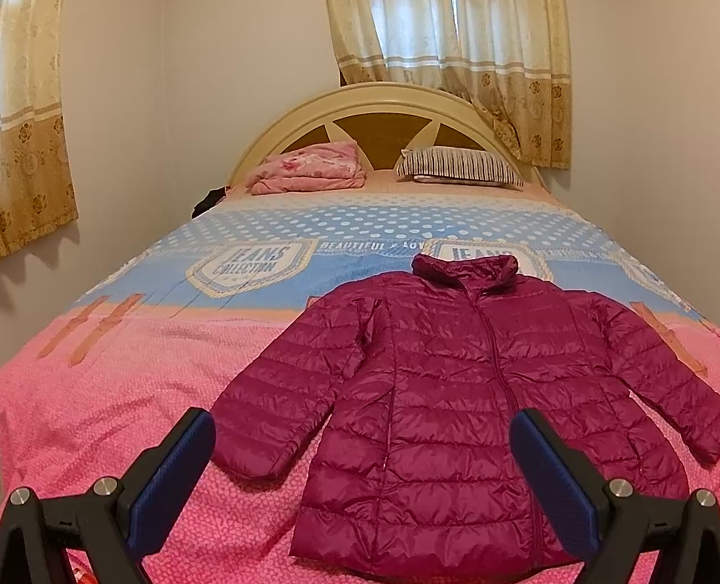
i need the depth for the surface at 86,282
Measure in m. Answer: Close to 1.492 m.
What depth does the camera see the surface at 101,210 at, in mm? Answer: Close to 1568 mm.
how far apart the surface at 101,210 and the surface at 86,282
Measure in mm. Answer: Roughly 410 mm.
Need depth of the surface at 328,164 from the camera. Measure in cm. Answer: The camera is 166.5 cm from the surface at 328,164.
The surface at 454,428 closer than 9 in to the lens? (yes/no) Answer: No
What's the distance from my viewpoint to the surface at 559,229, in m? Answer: Somewhere near 1.079 m.
